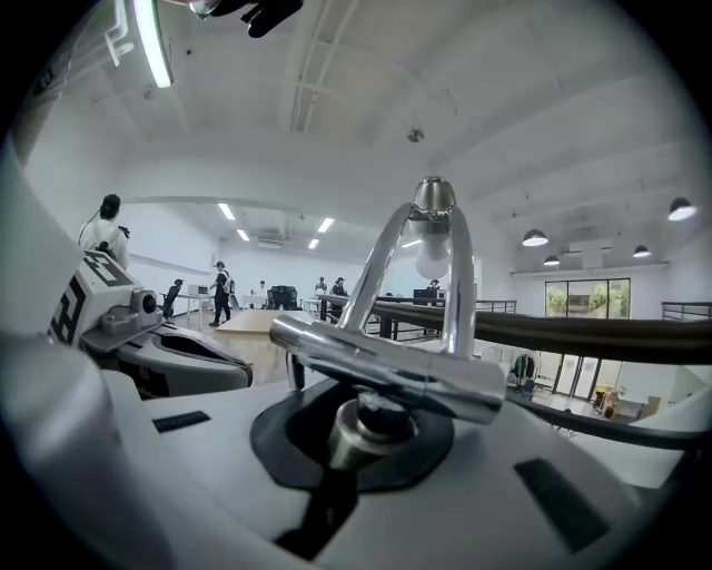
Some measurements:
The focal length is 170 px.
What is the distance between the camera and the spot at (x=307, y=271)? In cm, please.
Looks like 645.1 centimeters.

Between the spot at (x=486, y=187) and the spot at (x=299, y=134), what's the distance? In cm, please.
404.5 centimeters or so.

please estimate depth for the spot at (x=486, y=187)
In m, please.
Roughly 3.031 meters.

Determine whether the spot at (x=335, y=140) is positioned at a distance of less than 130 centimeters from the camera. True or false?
False.

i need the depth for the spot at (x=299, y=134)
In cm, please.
Its depth is about 209.8 centimeters.

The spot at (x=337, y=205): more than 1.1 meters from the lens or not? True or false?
True.

